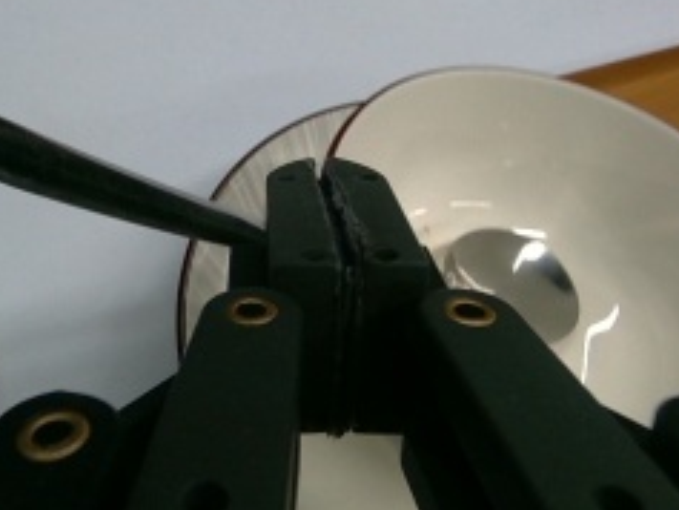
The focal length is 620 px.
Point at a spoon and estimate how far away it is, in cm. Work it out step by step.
Location: (499, 262)
Opposite edges: (460, 241), (576, 309)
Span in the image = √((576 - 460)² + (309 - 241)²) = 134 px
Physical span ≈ 3.9 cm
Depth = focal length × physical span / span in the image = 620 × 3.9 / 134 = 18.0 cm
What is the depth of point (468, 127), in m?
0.174
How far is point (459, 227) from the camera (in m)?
0.183
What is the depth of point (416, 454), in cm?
7.3
